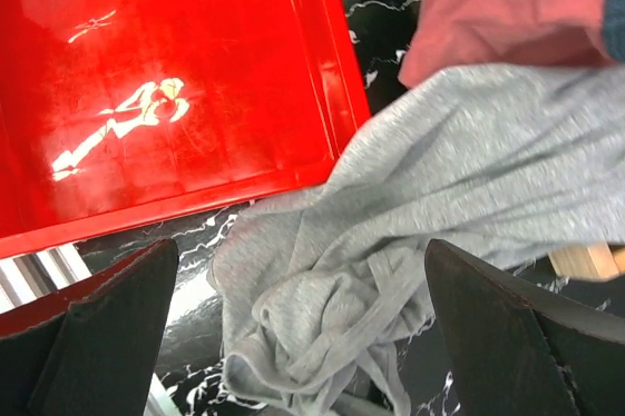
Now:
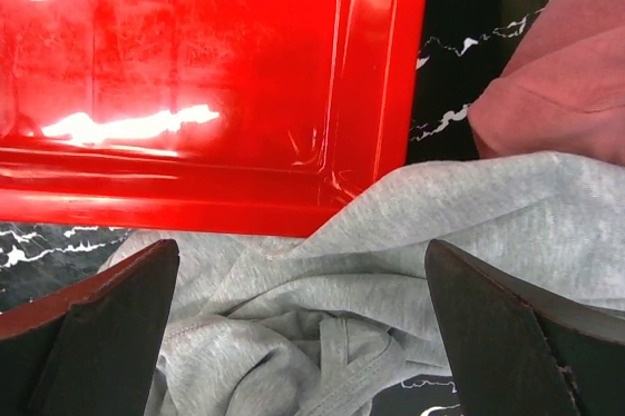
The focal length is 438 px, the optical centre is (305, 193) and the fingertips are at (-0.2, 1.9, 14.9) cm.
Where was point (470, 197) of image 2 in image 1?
[410, 113]
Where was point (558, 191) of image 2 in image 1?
[461, 94]
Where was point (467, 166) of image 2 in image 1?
[401, 97]
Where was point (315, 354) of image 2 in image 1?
[371, 282]
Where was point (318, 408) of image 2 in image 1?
[380, 303]
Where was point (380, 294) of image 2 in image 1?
[395, 215]
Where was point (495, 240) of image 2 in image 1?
[446, 144]
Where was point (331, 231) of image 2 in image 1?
[341, 167]
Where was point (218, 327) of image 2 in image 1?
[297, 278]
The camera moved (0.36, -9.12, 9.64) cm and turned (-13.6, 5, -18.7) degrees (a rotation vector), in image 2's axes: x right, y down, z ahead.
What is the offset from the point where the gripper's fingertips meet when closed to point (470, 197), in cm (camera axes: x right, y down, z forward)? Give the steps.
In image 1: (410, 113)
Lens distortion: small
Corrected for the turn = (410, 113) rotated by (13.6, -5, 18.7) degrees = (414, 38)
Disparity in y = 38 - 197 = -159 px
Pixels from centre = 38 - 193 = -155 px
Depth = (focal length × move down - pixels from centre × move ahead) / disparity = (438 × (-9.12) - (-155) × 9.64) / (-159) = (-3994.56 - (-1494.2)) / (-159) = -2500.36 / (-159) = 15.7 cm
Right of the camera = (x - centre x) × depth / focal length = (470 - 305) × 15.7 / 438 = 5.9 cm
Down from the camera = (y - centre y) × depth / focal length = (197 - 193) × 15.7 / 438 = 0.1 cm
Offset = (right, down, depth) - fingertips = (5.9, 0.1, 15.7) - (-0.2, 1.9, 14.9) = (6.1, -1.8, 0.8) cm
Would the fingertips close on that exact spot? no
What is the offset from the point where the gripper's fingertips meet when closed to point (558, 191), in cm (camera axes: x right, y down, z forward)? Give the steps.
In image 1: (461, 94)
Lens distortion: small
Corrected for the turn = (461, 94) rotated by (13.6, -5, 18.7) degrees = (470, 37)
Disparity in y = 37 - 191 = -154 px
Pixels from centre = 37 - 193 = -156 px
Depth = (focal length × move down - pixels from centre × move ahead) / disparity = (438 × (-9.12) - (-156) × 9.64) / (-154) = (-3994.56 - (-1503.84)) / (-154) = -2490.72 / (-154) = 16.2 cm
Right of the camera = (x - centre x) × depth / focal length = (558 - 305) × 16.2 / 438 = 9.4 cm
Down from the camera = (y - centre y) × depth / focal length = (191 - 193) × 16.2 / 438 = -0.1 cm
Offset = (right, down, depth) - fingertips = (9.4, -0.1, 16.2) - (-0.2, 1.9, 14.9) = (9.6, -2.0, 1.3) cm
Would the fingertips close on that exact spot? no
